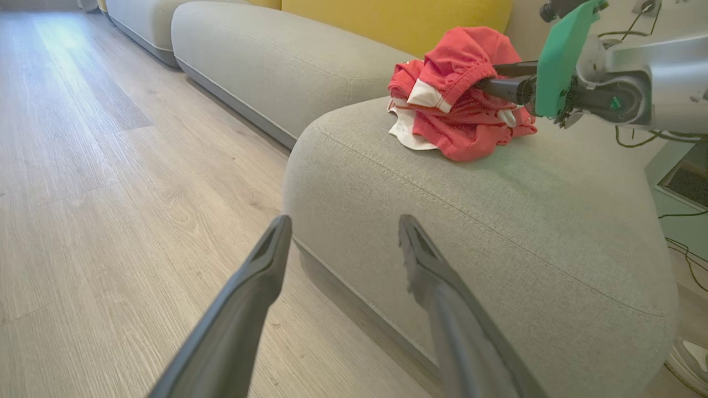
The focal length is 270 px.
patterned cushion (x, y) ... Not in the image
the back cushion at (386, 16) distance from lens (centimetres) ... 111.2
